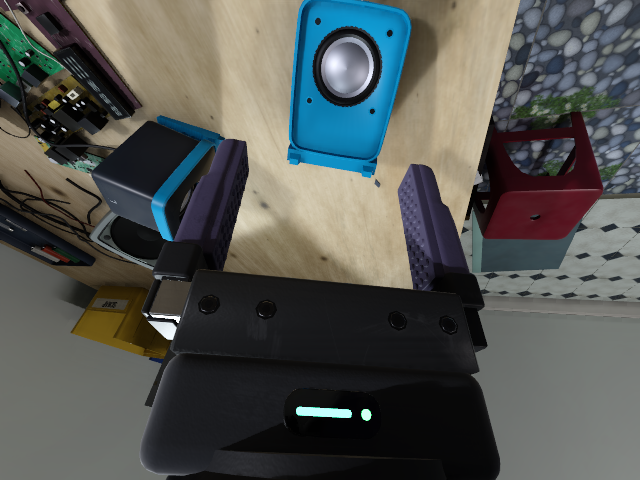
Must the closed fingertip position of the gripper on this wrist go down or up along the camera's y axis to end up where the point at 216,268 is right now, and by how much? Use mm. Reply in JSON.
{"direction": "down", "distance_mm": 41}

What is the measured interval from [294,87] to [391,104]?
0.206 ft

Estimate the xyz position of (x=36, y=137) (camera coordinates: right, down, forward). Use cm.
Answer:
(-30.6, -11.1, 30.9)

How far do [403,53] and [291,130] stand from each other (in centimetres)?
8.2

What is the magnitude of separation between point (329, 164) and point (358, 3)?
0.091m

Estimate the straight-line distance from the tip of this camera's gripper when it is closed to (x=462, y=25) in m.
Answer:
0.135

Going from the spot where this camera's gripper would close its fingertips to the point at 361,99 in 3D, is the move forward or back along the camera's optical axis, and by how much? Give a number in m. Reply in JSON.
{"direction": "forward", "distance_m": 0.061}

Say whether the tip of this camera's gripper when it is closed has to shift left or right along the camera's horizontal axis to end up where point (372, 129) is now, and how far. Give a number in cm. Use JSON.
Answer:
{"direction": "right", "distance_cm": 3.2}

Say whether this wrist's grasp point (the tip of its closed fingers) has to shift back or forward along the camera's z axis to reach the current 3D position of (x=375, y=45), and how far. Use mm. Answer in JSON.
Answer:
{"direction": "forward", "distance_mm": 44}

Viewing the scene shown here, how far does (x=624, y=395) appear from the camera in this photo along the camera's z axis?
4.996 feet

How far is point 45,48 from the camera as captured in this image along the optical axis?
0.734 ft

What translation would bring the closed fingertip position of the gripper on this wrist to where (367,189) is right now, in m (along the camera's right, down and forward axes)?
(0.046, -0.021, 0.174)

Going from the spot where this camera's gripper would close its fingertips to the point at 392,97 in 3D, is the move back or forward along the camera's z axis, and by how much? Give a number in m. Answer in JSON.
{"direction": "forward", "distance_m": 0.053}

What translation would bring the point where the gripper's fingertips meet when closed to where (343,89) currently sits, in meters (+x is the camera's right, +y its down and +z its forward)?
(0.012, -0.066, 0.060)

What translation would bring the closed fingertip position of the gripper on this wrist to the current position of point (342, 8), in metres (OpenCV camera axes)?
(0.009, -0.098, 0.035)

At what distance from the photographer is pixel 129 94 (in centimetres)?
24.5

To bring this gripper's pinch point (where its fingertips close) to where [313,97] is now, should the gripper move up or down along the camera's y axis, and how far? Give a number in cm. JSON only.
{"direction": "up", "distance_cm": 6.1}

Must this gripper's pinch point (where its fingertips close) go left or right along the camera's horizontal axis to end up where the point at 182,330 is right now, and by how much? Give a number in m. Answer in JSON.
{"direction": "left", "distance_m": 0.033}

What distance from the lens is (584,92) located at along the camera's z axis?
0.824 meters

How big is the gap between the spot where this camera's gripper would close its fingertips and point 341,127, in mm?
83
